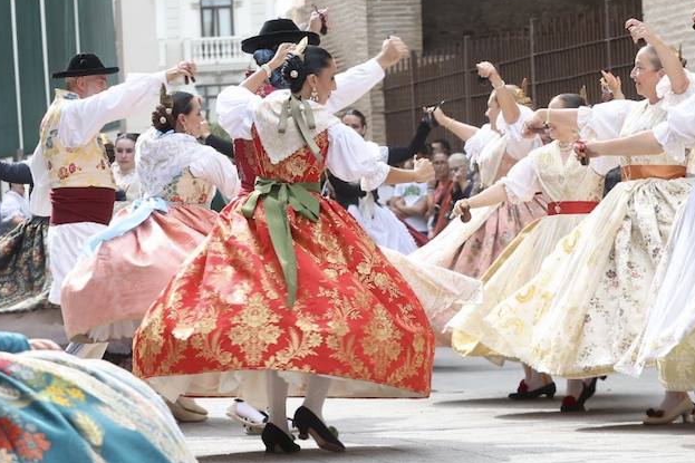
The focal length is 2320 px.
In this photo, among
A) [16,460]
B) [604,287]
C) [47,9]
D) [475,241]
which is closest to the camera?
[16,460]

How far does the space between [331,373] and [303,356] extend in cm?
14

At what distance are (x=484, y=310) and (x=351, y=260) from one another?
249 centimetres

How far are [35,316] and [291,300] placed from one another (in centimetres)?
329

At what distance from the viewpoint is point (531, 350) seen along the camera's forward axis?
1127 centimetres

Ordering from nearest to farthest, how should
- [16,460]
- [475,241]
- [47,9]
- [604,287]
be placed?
[16,460] < [604,287] < [475,241] < [47,9]

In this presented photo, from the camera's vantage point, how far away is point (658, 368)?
9.86 metres

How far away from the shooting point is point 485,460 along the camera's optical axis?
934 cm

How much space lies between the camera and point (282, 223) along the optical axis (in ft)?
31.3

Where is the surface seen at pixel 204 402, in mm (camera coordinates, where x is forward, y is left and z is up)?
(13460, 825, -988)

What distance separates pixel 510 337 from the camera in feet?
37.9

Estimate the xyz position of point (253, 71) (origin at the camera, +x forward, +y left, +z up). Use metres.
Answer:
(9.85, 0.40, 0.67)

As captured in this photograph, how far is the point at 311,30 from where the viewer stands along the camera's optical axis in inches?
392

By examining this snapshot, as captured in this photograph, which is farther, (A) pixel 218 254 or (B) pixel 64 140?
(B) pixel 64 140

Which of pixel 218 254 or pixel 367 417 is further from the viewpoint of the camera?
pixel 367 417

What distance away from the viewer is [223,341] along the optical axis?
9.33 meters

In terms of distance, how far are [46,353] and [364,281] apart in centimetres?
434

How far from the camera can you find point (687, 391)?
1007 cm

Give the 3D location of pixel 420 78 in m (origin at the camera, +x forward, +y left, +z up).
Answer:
(25.80, -0.81, 1.70)

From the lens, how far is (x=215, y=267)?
379 inches

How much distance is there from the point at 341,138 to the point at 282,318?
0.89 meters

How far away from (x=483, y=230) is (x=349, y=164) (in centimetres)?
444

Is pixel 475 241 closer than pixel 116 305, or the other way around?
pixel 116 305
